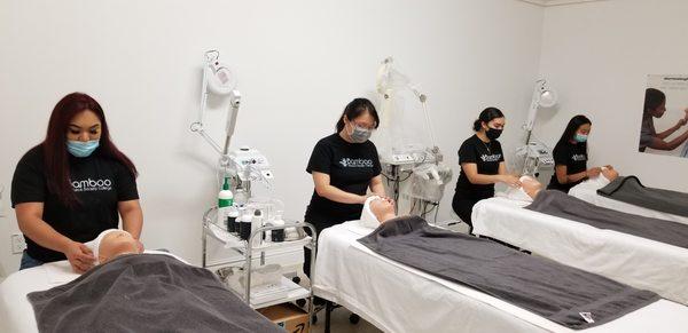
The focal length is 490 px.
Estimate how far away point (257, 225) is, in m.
2.115
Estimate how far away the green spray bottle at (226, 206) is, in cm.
237.5
